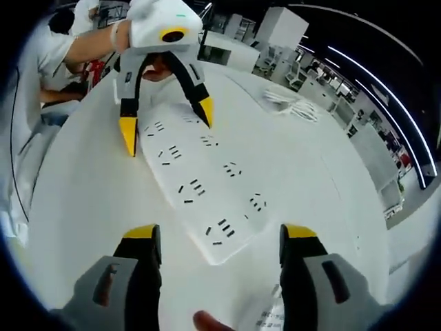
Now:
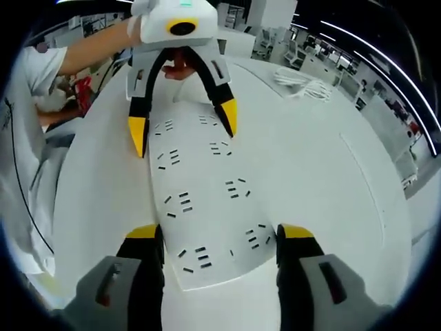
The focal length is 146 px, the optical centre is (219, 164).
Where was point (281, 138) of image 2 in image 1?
[254, 151]
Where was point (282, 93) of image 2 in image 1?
[269, 109]
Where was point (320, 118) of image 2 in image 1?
[302, 137]
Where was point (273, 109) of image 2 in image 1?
[254, 122]
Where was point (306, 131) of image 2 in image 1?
[283, 148]
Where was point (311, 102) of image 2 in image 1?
[297, 121]
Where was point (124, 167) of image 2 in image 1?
[102, 154]
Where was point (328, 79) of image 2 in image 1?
[324, 104]
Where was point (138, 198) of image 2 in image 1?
[107, 183]
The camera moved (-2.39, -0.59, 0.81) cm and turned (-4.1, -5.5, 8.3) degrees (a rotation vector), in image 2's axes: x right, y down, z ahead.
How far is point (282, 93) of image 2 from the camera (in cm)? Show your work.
Match in image 1: (269, 109)
Lens distortion: too large to triangulate
Estimated depth ≈ 30.8 cm
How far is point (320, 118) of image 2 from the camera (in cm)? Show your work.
Match in image 1: (302, 137)
Lens distortion: too large to triangulate
Estimated depth ≈ 28.2 cm
